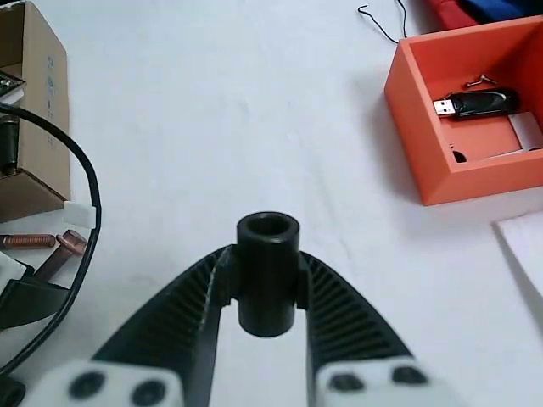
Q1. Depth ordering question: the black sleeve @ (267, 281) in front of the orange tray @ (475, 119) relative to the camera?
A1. Yes

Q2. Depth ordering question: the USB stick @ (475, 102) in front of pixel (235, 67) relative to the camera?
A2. Yes

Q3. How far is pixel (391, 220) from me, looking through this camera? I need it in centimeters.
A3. 25 centimeters

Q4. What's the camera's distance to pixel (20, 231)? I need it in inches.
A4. 11 inches

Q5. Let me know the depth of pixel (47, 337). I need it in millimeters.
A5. 239 millimeters

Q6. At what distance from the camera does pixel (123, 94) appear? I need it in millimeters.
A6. 309 millimeters

